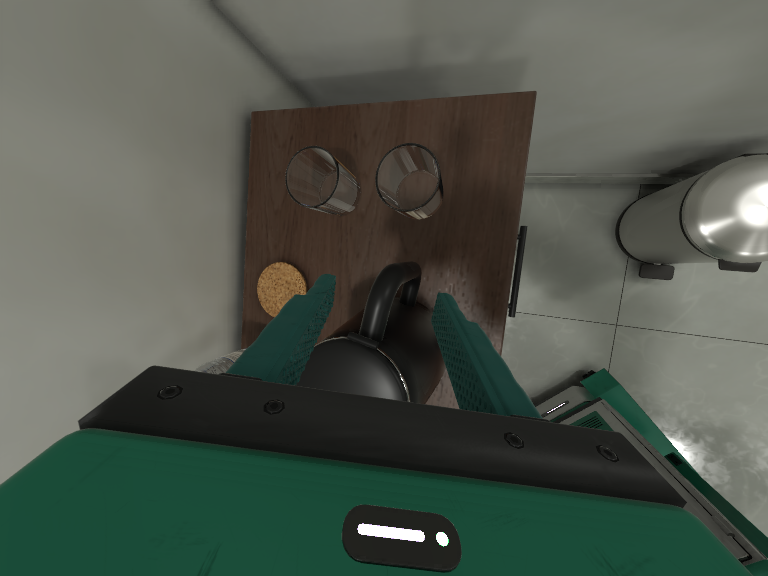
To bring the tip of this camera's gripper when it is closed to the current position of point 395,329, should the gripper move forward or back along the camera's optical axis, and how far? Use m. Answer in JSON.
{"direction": "forward", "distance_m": 0.101}

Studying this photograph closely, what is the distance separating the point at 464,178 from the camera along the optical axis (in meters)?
0.41

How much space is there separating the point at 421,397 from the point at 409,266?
136 mm

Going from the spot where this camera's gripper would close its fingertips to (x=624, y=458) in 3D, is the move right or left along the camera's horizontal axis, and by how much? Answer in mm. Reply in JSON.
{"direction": "right", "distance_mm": 59}

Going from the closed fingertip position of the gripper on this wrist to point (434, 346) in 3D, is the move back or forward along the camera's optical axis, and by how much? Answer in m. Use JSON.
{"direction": "forward", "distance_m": 0.147}

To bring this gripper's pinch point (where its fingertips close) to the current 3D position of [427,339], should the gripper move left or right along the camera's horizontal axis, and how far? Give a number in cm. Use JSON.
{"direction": "right", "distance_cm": 5.2}

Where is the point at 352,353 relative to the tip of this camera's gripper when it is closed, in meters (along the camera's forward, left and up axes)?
(0.047, 0.029, -0.050)

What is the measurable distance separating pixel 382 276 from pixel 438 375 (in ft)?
0.55

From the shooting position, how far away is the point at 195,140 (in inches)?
16.94

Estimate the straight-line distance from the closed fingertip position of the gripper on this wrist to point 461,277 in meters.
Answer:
0.24

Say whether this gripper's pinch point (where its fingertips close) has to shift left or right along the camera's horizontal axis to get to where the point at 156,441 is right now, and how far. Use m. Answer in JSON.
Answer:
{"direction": "left", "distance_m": 0.044}

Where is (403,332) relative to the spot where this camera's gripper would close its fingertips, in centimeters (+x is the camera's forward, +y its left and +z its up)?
(10.5, -2.1, -4.1)

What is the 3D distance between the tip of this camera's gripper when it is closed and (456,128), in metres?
0.33

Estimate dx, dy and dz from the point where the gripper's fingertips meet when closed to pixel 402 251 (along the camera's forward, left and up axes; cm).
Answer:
(23.6, -2.8, 6.5)

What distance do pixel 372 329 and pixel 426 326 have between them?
0.408 ft

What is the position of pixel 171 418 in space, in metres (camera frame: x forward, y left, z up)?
(0.060, 0.045, -0.027)

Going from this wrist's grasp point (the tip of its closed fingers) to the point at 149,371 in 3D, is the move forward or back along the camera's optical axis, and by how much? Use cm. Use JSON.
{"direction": "back", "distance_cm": 13.7}

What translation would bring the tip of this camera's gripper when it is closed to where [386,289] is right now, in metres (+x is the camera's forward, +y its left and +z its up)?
(0.052, -0.002, 0.007)

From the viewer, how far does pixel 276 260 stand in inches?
20.16

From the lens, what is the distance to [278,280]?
49.9 centimetres
